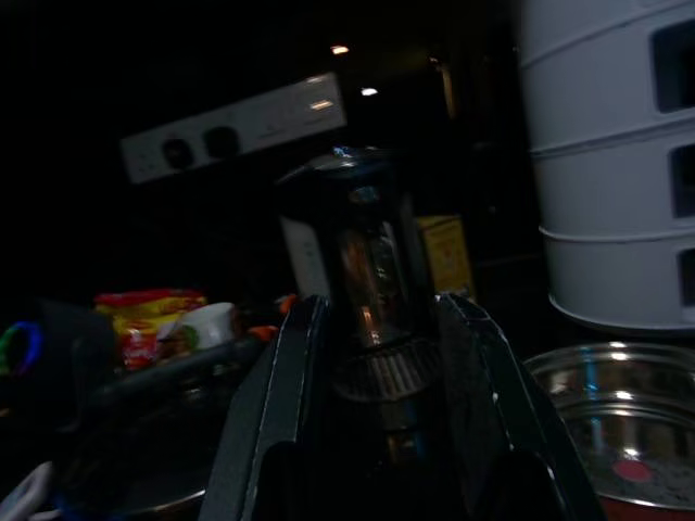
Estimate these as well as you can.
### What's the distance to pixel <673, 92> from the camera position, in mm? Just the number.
400

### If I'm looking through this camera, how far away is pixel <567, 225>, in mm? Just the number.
498

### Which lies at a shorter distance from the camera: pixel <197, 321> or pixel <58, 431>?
pixel <58, 431>

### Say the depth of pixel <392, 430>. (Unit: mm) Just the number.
385

